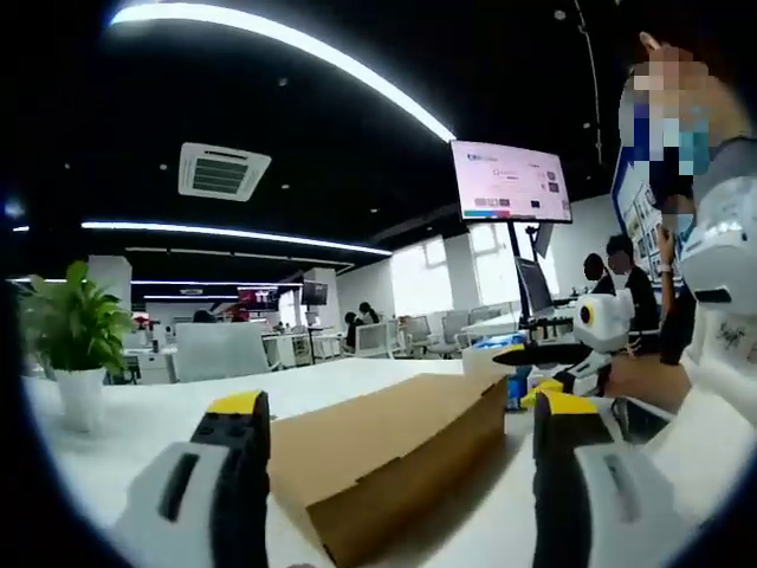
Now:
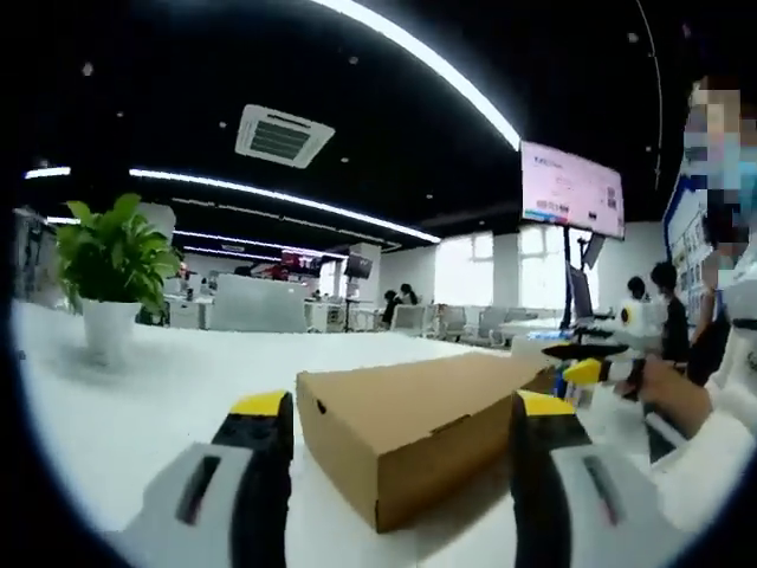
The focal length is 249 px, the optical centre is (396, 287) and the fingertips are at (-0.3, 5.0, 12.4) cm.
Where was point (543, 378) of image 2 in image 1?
[497, 391]
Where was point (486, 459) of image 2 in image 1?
[450, 480]
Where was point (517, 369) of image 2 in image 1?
[467, 387]
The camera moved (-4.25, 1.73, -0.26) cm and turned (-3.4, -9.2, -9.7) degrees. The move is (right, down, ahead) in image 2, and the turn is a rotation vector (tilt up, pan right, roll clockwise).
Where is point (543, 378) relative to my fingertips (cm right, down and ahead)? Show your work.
Match in image 1: (497, 391)
Lens distortion: too large to triangulate
Estimated depth ≈ 25.9 cm
Right of the camera ≈ 18.4 cm
Down from the camera ≈ 11.4 cm
Offset = (right, down, depth) - fingertips = (18.4, 11.4, 25.9) - (-0.3, 5.0, 12.4) = (18.7, 6.4, 13.5) cm
Between the fingers? no
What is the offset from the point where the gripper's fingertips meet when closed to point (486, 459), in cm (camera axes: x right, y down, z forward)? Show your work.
Match in image 1: (450, 480)
Lens distortion: too large to triangulate
Estimated depth ≈ 18.8 cm
Right of the camera ≈ 8.7 cm
Down from the camera ≈ 16.8 cm
Offset = (right, down, depth) - fingertips = (8.7, 16.8, 18.8) - (-0.3, 5.0, 12.4) = (9.0, 11.8, 6.4) cm
Between the fingers? no
